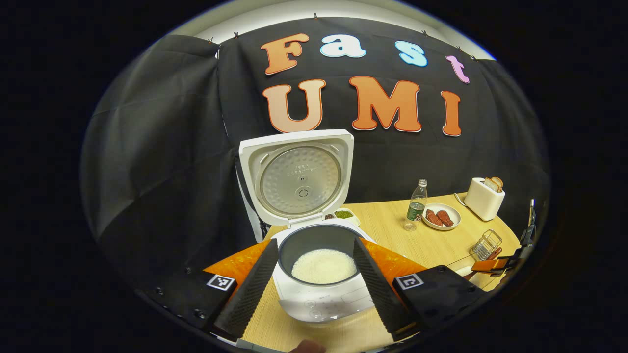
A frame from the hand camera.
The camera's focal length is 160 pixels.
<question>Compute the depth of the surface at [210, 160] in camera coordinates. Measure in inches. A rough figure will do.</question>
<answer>Its depth is about 28 inches.</answer>
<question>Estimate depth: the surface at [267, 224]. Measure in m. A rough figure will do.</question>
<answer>Somewhere near 1.15 meters.</answer>
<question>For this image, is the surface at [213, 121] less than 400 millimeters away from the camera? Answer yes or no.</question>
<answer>No.</answer>
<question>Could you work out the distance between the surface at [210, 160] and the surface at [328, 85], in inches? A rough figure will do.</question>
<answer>I'd say 29 inches.</answer>
